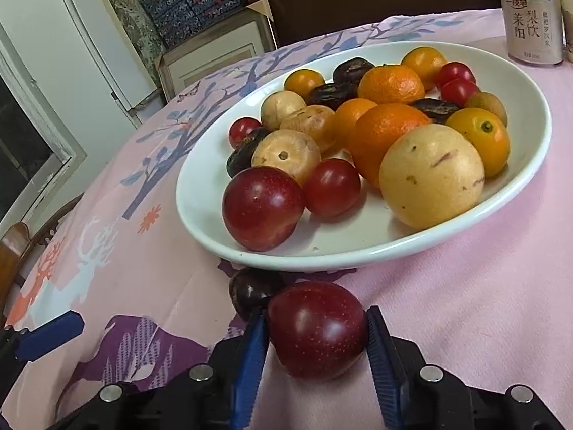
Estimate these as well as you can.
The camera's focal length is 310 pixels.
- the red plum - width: 3.5 cm
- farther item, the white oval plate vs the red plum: The white oval plate
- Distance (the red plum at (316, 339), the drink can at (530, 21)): 31.7 cm
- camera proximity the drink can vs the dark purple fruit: The dark purple fruit
